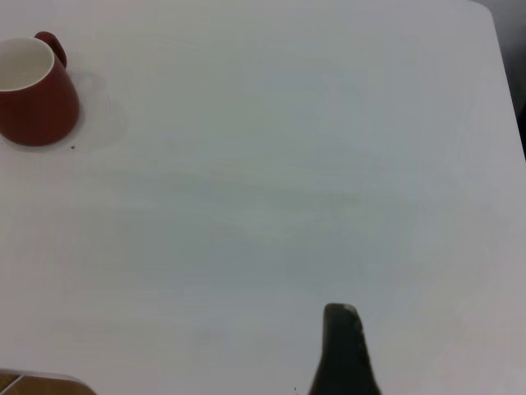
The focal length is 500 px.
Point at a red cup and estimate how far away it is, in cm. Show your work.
Position in the image: (37, 107)
Opposite edges: (39, 32), (39, 146)
Span in pixels = 146 - 32 = 114 px
Actual span ≈ 12.4 cm
Distance from the camera = focal length * actual span / span in pixels = 500 * 12.4 / 114 = 54.4 cm
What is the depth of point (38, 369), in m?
0.446
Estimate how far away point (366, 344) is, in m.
0.465
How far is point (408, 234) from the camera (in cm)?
52.3
